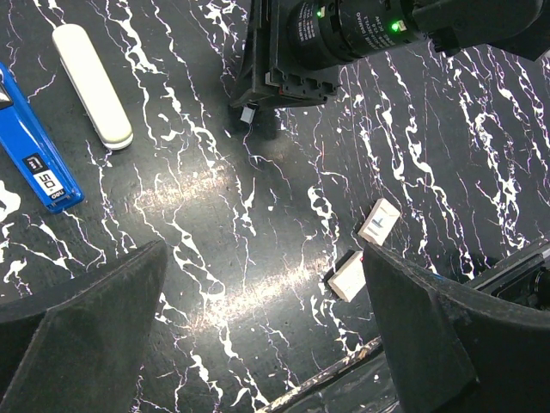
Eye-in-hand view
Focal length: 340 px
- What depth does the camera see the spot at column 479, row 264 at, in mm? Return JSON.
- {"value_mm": 481}
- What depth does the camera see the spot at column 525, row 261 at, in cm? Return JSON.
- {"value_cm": 50.5}
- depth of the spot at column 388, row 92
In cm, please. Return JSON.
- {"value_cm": 45.5}
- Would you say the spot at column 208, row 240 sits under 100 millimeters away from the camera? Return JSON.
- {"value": false}
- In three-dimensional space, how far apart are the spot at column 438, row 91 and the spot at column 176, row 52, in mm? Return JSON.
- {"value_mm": 369}
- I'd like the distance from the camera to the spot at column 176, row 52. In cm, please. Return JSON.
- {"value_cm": 36.4}
